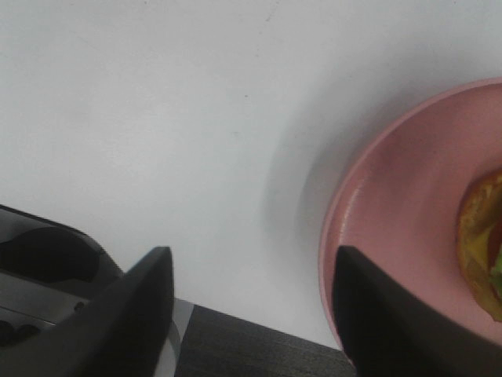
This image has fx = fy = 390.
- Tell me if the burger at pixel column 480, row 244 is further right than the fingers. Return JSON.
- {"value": true}
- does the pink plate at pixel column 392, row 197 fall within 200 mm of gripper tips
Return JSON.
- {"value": true}
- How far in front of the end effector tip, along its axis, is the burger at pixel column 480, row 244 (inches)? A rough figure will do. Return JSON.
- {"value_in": 4}
